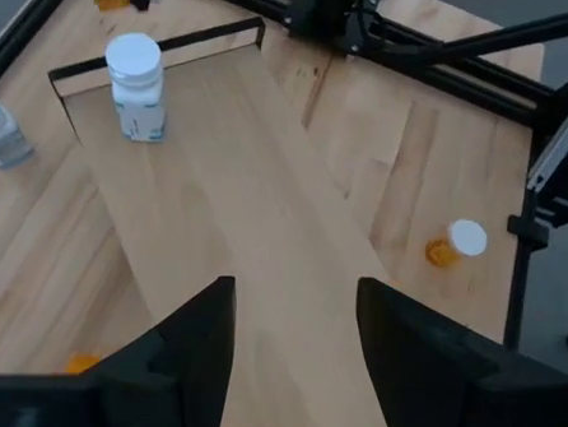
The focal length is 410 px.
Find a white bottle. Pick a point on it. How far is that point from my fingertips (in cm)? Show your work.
Where the fingertips would meet: pixel (303, 300), depth: about 11.0 cm
White bottle: pixel (133, 51), depth: about 29.9 cm
Forward = object depth - fingertip depth = 29.9 - 11.0 = 18.9 cm
Right of the fingertips: about -10.7 cm
Down from the fingertips: about -14.8 cm
Distance = sqrt(forward^2 + right^2 + down^2) = sqrt(18.9^2 + (-10.7)^2 + (-14.8)^2) = 26.3 cm
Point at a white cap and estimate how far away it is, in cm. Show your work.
Pixel: (468, 235)
Edge pixels: (450, 237), (487, 237)
Size in pixels = 487 - 450 = 37 px
Real size: about 4.5 cm
Depth = focal length * real size / size in pixels = 410 * 4.5 / 37 = 49.9 cm
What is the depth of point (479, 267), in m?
0.543
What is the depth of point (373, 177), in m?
0.563
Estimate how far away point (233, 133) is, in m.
0.386
